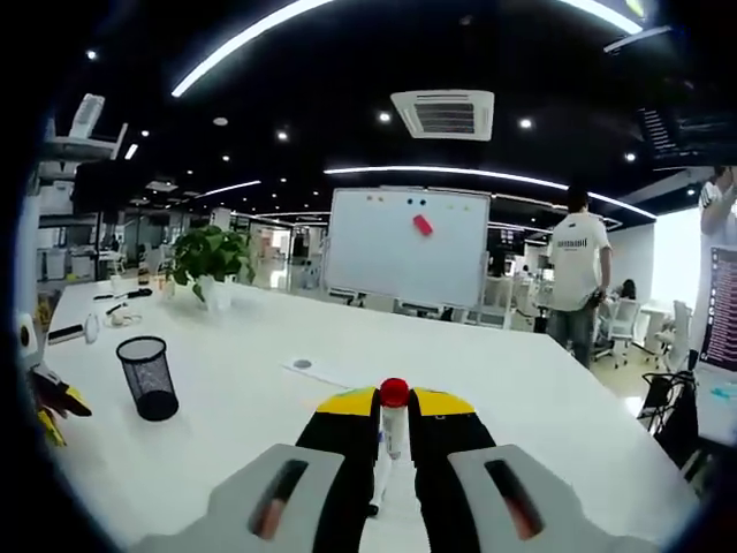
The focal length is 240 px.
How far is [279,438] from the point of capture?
245 millimetres

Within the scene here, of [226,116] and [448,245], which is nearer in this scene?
[448,245]

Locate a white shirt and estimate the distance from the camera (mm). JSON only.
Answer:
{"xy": [577, 286], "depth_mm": 1375}

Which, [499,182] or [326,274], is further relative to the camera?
[499,182]

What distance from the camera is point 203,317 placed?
636 millimetres

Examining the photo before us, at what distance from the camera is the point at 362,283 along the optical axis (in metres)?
1.382

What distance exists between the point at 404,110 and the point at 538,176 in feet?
9.257

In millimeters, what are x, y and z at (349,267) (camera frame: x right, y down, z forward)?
(-212, -86, 1396)

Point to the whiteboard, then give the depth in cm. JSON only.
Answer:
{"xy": [405, 247], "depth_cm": 128.9}

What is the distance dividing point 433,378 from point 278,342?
0.392 meters

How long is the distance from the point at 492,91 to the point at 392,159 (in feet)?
7.457

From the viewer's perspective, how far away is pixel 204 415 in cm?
23.7

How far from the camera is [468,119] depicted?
6.570ft

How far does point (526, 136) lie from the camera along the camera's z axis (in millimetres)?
2354

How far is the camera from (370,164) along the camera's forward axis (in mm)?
3953

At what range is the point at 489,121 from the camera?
194.7 cm

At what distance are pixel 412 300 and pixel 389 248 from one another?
0.307 meters

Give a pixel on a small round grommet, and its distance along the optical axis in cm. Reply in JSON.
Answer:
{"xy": [301, 364], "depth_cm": 47.3}

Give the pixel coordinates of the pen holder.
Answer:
[149, 377]

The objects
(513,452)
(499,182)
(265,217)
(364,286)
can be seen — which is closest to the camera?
(513,452)

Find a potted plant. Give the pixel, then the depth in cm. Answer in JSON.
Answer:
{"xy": [202, 260], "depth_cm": 61.1}

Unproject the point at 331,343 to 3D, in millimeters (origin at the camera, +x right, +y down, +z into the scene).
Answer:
(-146, 162, 619)
